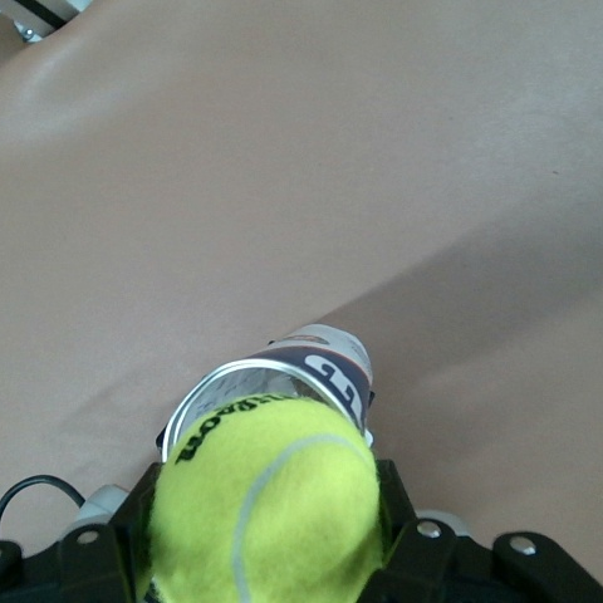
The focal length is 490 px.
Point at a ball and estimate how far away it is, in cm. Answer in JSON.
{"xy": [266, 511], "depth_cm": 11.9}
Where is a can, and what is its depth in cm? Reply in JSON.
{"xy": [322, 358], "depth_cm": 25.6}
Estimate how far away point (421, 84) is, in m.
0.346
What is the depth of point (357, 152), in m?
0.358
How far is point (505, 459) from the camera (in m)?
0.360
